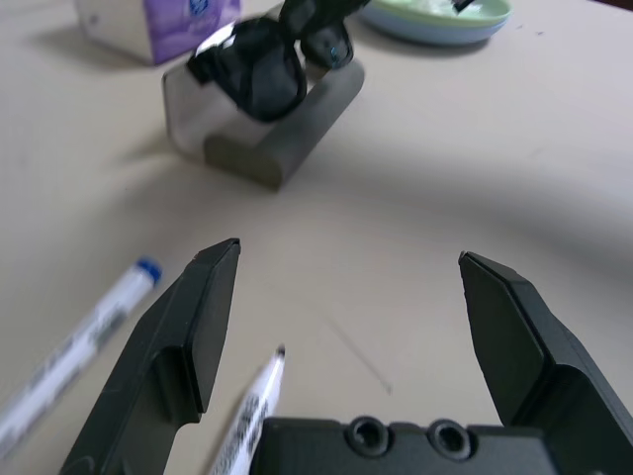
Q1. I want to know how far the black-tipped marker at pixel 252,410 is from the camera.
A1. It's roughly 162 mm from the lens.

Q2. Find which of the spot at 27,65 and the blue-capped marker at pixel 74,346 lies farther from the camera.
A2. The spot at 27,65 is the more distant one.

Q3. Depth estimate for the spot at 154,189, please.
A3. It's roughly 251 mm from the lens.

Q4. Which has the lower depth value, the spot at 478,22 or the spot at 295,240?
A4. The spot at 295,240 is closer.

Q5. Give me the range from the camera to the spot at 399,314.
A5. That's 210 mm.

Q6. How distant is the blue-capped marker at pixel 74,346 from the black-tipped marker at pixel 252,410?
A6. Looks like 80 mm.

